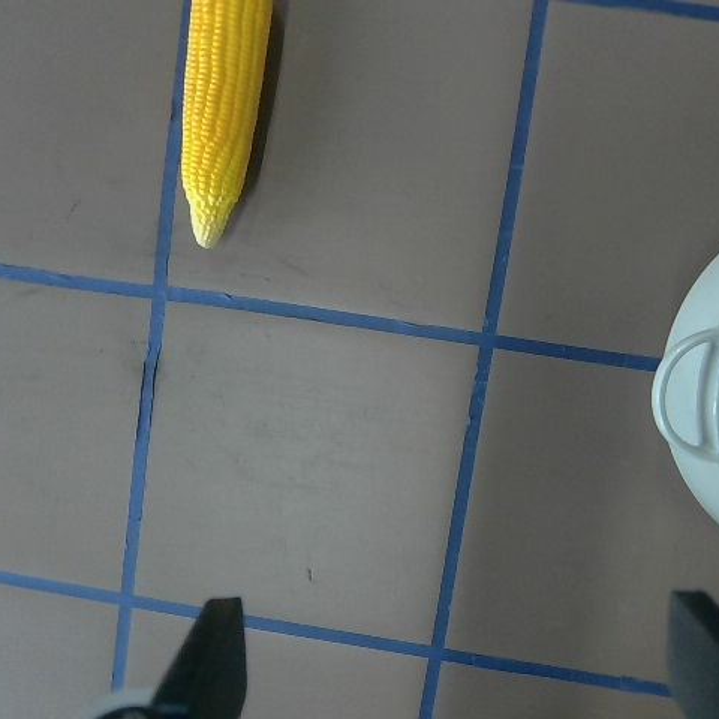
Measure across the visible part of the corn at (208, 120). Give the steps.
Real size ~ 4.8 cm
Endpoints: (181, 118), (256, 126)
Size in pixels = sqrt((256 - 181)**2 + (126 - 118)**2) = 75 px
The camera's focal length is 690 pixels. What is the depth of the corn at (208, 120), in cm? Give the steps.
Depth = focal length * real size / size in pixels = 690 * 4.8 / 75 = 44.2 cm
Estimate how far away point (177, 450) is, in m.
0.51
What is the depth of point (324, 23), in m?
0.48
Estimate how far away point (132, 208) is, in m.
0.50
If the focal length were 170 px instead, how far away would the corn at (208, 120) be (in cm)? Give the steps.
Depth = focal length * real size / size in pixels = 170 * 4.8 / 75 = 10.9 cm
